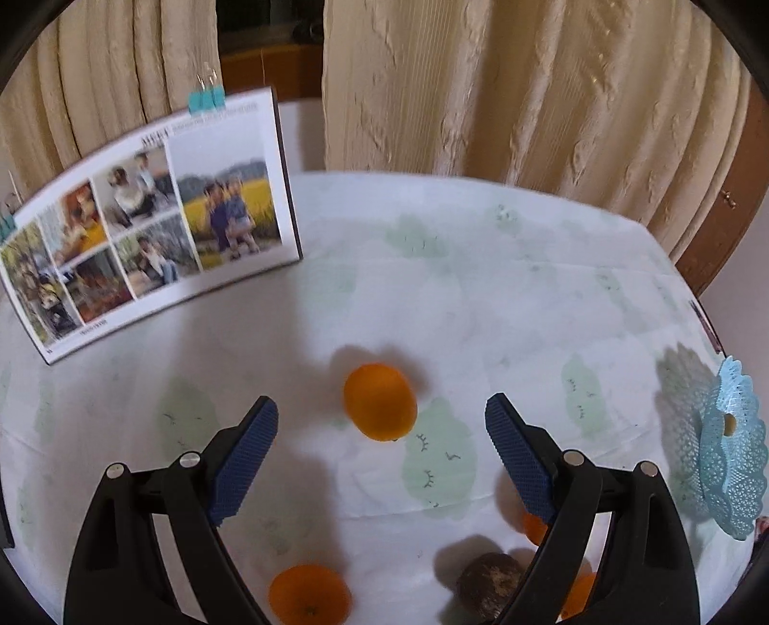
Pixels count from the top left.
Input: Dragging the mouse pointer from the tangerine at pixel column 535, row 528 to the photo booklet in this image, which way would it move, left or right?
A. right
B. left
Output: B.
Input: If the camera were pointing due south, would the tangerine at pixel column 535, row 528 be east or west of the orange at pixel column 380, row 402?
A. west
B. east
Output: A.
Input: If the arm must stay on the far side of the photo booklet from the orange at pixel column 380, row 402, which side of the photo booklet should it be on, left or right?
A. right
B. left
Output: B.
Input: With y measured upward from the image's bottom edge, is the y of the tangerine at pixel column 535, row 528 greater than the y of the orange at pixel column 380, row 402?
A. yes
B. no
Output: B.
Input: Suppose the image is mirrored top-to-bottom; is the photo booklet then positioned higher in it than the orange at pixel column 380, row 402?
A. no
B. yes
Output: A.
